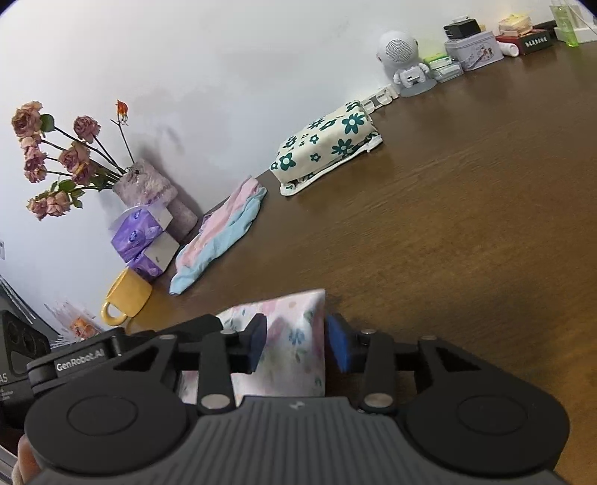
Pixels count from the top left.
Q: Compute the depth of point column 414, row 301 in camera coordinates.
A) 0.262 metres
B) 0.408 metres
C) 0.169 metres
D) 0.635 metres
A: C) 0.169 metres
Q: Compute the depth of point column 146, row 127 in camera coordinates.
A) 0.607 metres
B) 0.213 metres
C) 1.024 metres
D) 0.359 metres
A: A) 0.607 metres
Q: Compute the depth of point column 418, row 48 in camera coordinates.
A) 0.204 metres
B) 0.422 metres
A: B) 0.422 metres
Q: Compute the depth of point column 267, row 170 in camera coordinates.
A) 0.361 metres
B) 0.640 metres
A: B) 0.640 metres
